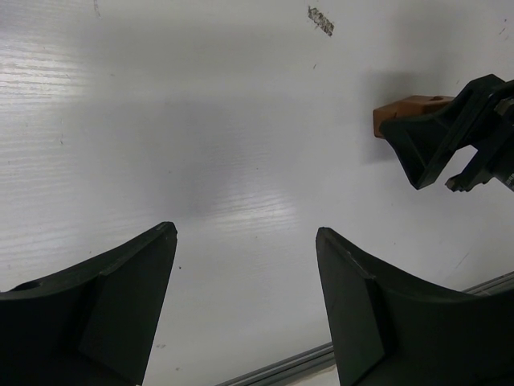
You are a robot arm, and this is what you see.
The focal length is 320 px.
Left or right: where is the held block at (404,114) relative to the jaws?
Right
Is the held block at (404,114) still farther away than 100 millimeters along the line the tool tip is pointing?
Yes
